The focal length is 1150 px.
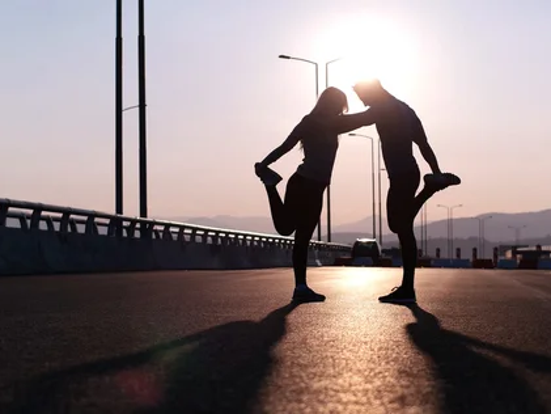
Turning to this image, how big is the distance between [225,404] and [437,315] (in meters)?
4.75

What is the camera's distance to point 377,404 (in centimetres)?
390

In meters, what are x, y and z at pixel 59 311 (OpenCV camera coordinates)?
(-1.59, 0.77, 8.45)

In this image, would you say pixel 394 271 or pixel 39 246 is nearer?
pixel 39 246

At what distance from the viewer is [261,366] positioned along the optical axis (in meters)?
5.01

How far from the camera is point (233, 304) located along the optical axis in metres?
9.52

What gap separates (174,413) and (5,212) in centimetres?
1389

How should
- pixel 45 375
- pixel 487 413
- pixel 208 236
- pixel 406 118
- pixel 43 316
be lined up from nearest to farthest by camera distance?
pixel 487 413
pixel 45 375
pixel 43 316
pixel 406 118
pixel 208 236

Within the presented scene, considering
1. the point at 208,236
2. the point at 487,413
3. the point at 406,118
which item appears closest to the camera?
the point at 487,413

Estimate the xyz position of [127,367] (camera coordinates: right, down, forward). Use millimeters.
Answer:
(-635, 688, 4915)

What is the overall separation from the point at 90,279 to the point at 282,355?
390 inches

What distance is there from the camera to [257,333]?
21.9ft

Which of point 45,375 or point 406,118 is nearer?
point 45,375

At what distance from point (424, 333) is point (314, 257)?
41.1 meters

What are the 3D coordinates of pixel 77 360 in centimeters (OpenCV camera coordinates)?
(-89, 69, 516)

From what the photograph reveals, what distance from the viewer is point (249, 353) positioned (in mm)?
5569

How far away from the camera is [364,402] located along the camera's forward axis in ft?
12.9

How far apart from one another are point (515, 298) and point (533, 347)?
5372 millimetres

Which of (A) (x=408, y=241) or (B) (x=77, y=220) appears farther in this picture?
(B) (x=77, y=220)

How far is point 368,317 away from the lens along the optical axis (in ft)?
26.3

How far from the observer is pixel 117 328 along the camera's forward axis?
6.94 metres

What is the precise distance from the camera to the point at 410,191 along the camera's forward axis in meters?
9.65

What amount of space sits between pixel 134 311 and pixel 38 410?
478cm
